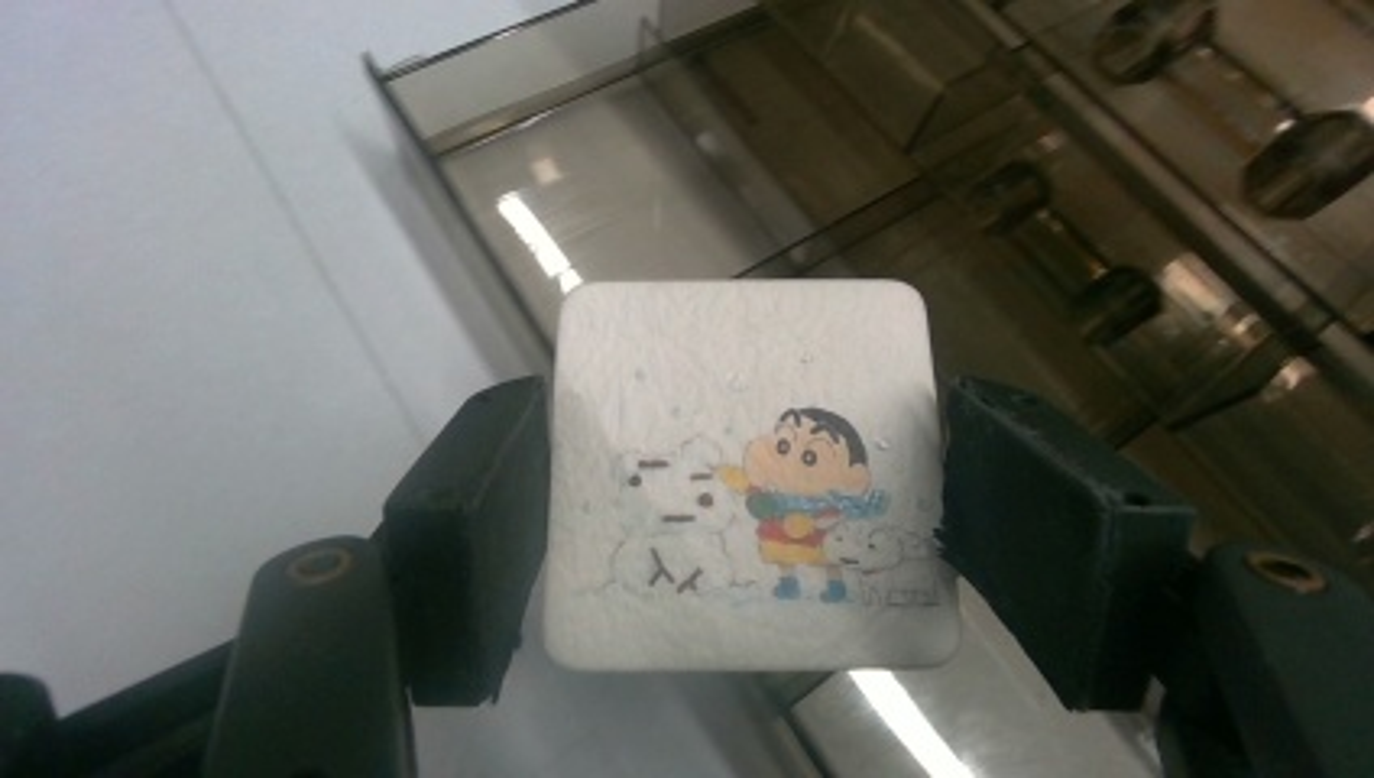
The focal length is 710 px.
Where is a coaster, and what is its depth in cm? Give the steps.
Pixel: (746, 494)
Endpoints: (555, 476), (941, 476)
Span in the image = 941 - 555 = 386 px
Physical span ~ 4.8 cm
Distance = focal length * physical span / span in the image = 710 * 4.8 / 386 = 8.8 cm
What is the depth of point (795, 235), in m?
0.17
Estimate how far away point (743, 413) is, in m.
0.09
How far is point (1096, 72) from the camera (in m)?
0.10
